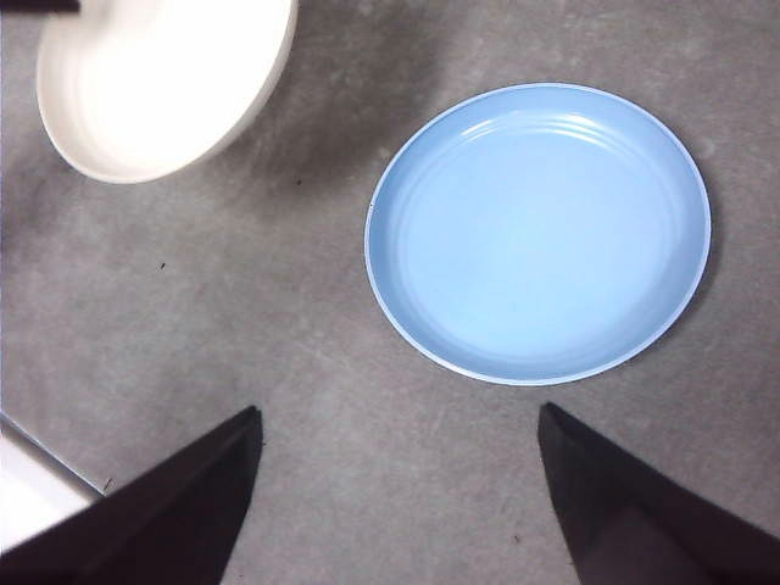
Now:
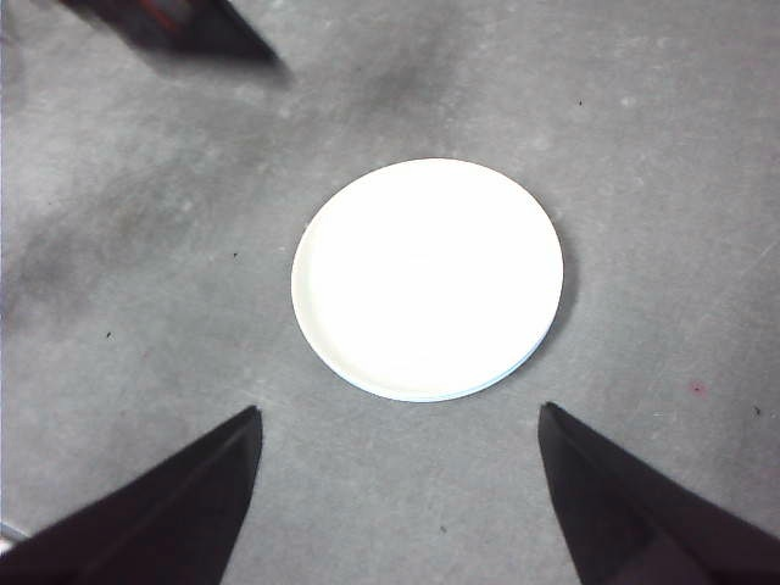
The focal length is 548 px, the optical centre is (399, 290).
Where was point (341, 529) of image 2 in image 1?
[397, 518]
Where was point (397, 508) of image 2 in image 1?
[464, 505]
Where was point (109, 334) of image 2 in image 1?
[163, 265]
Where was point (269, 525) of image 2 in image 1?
[318, 501]
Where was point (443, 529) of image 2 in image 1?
[516, 539]
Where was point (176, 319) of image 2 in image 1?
[231, 255]
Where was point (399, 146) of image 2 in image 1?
[501, 52]
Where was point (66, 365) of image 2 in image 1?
[120, 295]
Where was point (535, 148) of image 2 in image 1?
[685, 56]
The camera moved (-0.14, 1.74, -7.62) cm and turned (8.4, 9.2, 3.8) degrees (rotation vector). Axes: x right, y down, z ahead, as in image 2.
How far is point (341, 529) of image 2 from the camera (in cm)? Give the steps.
In image 1: (397, 518)
Lens distortion: small
With the camera's turn undone = (397, 518) rotated by (-8.4, -9.2, -3.8) degrees = (324, 625)
Disparity in y = 625 - 529 = 96 px
Pixels from centre = 625 - 290 = 335 px
Depth = (focal length * move down - pixels from centre * move ahead) / disparity = (548 * 1.74 - 335 * (-7.62)) / 96 = (953.52 - (-2552.7)) / 96 = 3506.22 / 96 = 36.5 cm
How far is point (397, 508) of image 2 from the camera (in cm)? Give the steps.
In image 1: (464, 505)
Lens distortion: small
With the camera's turn undone = (464, 505) rotated by (-8.4, -9.2, -3.8) degrees = (395, 600)
Disparity in y = 600 - 508 = 92 px
Pixels from centre = 600 - 290 = 310 px
Depth = (focal length * move down - pixels from centre * move ahead) / disparity = (548 * 1.74 - 310 * (-7.62)) / 92 = (953.52 - (-2362.2)) / 92 = 3315.72 / 92 = 36.0 cm
